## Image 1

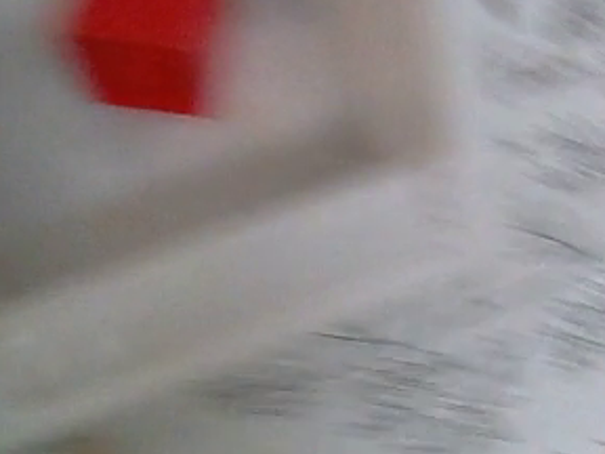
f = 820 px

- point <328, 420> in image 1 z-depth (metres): 0.191
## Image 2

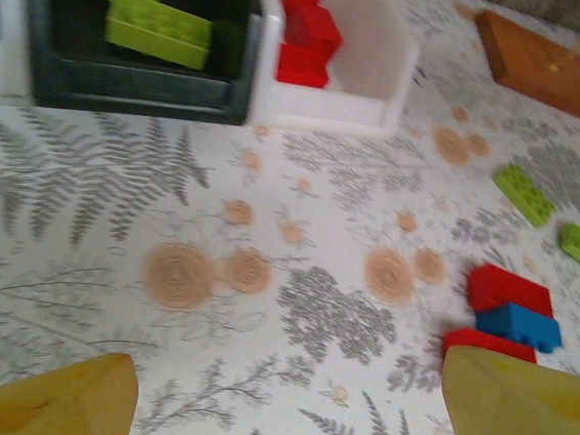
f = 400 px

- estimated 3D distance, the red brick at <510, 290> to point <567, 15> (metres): 0.616
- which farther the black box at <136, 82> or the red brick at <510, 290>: red brick
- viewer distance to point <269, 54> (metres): 0.243
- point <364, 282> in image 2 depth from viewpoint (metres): 0.276
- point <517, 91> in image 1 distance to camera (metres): 0.223
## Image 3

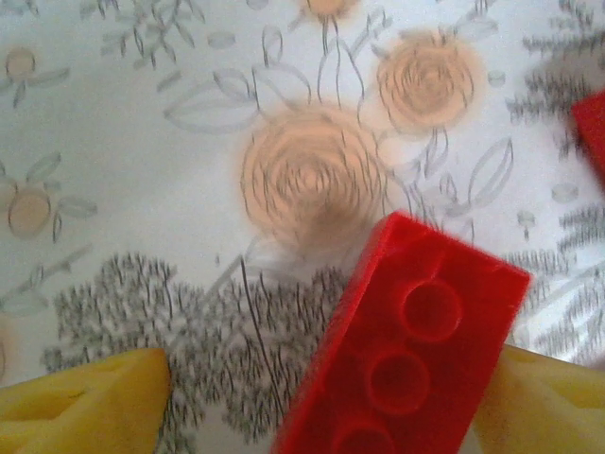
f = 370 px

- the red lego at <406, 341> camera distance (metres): 0.073
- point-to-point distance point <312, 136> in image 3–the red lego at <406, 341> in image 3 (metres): 0.058
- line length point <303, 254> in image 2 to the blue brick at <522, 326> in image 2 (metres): 0.160
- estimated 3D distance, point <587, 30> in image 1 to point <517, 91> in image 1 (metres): 0.029
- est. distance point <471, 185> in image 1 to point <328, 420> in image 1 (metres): 0.071
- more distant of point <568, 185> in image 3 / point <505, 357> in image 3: point <568, 185> in image 3
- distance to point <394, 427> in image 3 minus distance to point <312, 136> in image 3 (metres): -0.030
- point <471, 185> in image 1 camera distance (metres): 0.213
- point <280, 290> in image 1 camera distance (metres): 0.204
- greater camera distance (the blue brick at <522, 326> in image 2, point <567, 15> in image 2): point <567, 15> in image 2
